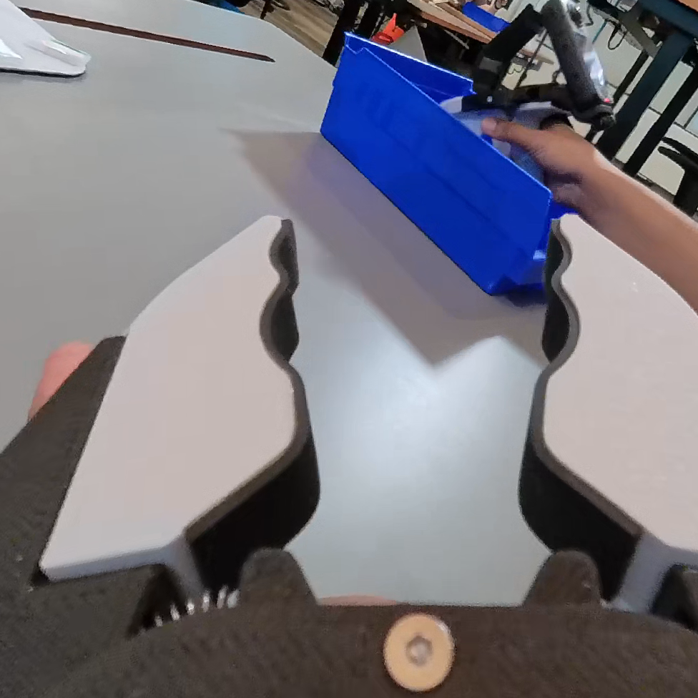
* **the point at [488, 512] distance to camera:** 28.0 cm
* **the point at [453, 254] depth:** 47.6 cm
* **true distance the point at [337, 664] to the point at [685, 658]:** 3.0 cm
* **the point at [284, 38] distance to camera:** 84.4 cm
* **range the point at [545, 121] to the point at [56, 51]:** 41.7 cm
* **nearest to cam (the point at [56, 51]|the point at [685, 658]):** the point at [685, 658]
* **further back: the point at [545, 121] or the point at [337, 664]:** the point at [545, 121]
